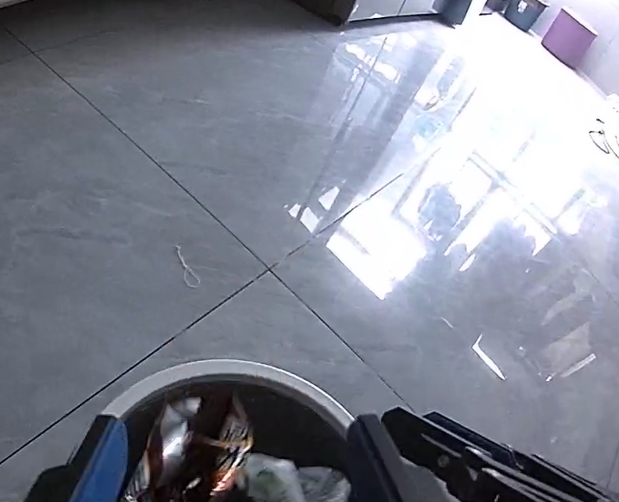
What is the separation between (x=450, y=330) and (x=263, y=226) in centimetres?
39.2

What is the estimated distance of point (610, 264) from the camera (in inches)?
52.05

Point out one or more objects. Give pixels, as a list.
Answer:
- red-brown snack wrapper [201,475]
- small white string [189,273]
- crumpled white bag [299,491]

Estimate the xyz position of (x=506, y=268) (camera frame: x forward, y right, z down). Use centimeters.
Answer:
(105.1, 46.0, 3.2)

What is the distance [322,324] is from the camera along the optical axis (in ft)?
2.483

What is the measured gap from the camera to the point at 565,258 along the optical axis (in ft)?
3.955

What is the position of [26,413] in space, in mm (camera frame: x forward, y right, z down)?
(495, -349, 200)

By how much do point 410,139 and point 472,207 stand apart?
0.246m

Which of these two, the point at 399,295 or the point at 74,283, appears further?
the point at 399,295

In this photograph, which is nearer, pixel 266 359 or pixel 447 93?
pixel 266 359

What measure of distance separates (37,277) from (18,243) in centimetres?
7.4

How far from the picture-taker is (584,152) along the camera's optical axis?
1.841 m

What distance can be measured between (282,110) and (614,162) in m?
1.826

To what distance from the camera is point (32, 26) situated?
3.313 ft

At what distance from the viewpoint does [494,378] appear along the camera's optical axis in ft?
2.727

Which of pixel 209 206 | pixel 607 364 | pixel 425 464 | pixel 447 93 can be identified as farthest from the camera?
pixel 447 93

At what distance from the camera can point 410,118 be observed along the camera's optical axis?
1.309 m

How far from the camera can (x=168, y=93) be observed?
98.9 cm
